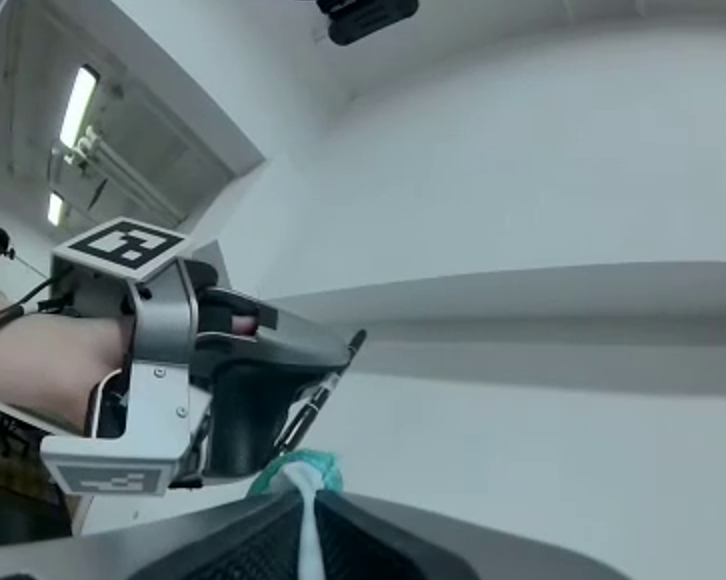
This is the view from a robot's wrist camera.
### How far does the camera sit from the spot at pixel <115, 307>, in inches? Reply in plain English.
5.4 inches or so.

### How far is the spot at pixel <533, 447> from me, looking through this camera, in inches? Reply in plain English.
Maybe 18.5 inches.

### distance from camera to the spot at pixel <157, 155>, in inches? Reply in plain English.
Somewhere near 107.6 inches.

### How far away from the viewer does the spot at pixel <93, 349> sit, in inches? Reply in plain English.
Around 4.7 inches.

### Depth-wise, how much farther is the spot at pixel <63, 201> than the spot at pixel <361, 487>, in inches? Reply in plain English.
That's about 95.2 inches.

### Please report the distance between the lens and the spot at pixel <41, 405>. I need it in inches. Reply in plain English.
3.8 inches, roughly.

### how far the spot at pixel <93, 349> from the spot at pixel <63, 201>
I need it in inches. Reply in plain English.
Straight line: 197.6 inches.

